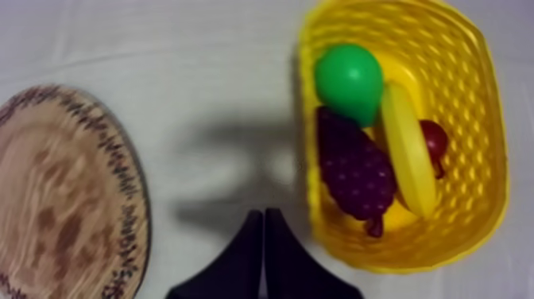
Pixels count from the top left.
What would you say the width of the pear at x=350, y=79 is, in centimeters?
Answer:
Around 6.7 centimeters across.
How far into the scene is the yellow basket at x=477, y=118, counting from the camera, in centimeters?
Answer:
About 24.6 centimeters.
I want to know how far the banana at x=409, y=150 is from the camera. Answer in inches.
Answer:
I'd say 9.9 inches.
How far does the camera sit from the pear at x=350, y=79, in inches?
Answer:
The depth is 10.1 inches.
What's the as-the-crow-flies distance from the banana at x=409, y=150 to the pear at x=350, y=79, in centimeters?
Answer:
My estimate is 8.1 centimeters.
